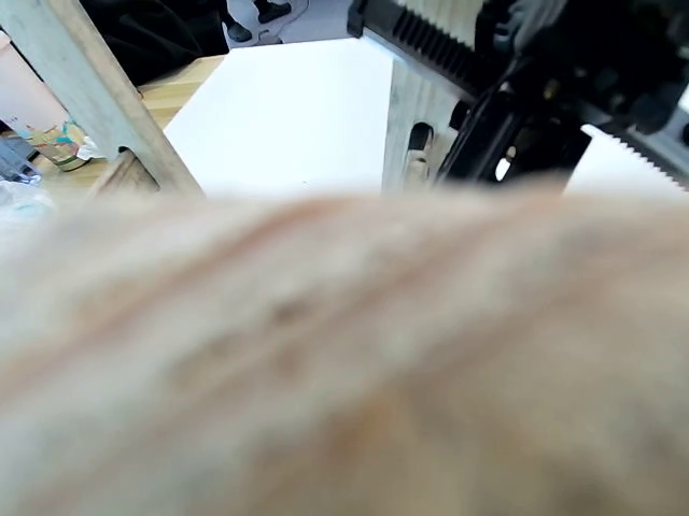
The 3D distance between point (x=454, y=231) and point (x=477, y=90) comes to 7.8 cm.
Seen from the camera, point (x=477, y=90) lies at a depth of 11.7 cm.
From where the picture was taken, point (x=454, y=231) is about 7.0 cm away.
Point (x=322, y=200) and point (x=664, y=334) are 7.9 cm apart.
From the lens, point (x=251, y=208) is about 7.1 cm away.
